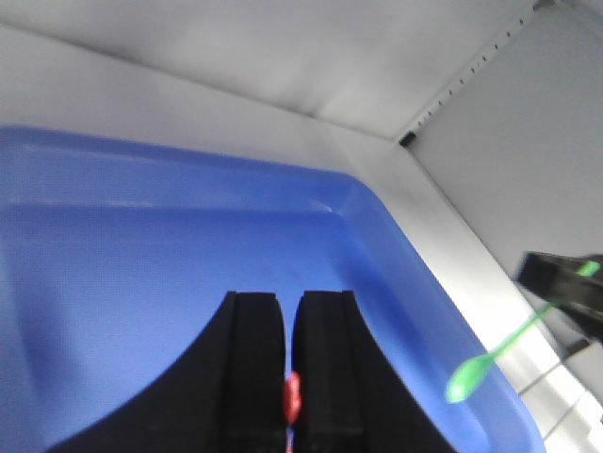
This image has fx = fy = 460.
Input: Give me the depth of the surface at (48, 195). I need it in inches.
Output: Roughly 9.2in
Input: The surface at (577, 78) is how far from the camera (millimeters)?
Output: Roughly 555mm
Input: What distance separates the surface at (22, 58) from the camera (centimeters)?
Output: Roughly 30.6cm
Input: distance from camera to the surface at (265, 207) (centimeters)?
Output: Roughly 34.9cm
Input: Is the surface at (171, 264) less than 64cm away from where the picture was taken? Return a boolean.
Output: True
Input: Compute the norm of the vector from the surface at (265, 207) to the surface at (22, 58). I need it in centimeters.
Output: Roughly 18.7cm
